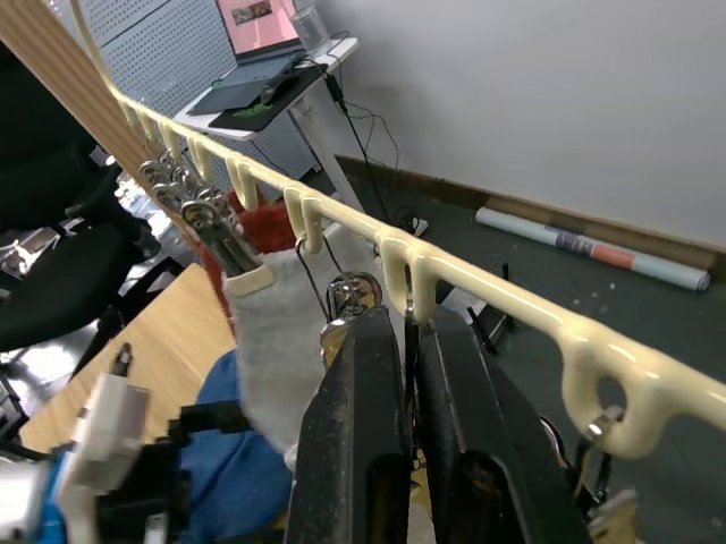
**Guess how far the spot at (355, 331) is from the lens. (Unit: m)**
0.078

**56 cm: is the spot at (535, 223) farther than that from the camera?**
yes

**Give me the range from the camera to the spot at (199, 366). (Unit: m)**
0.525

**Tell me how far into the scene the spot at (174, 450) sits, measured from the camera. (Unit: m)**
0.249

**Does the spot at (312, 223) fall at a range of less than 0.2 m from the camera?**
yes

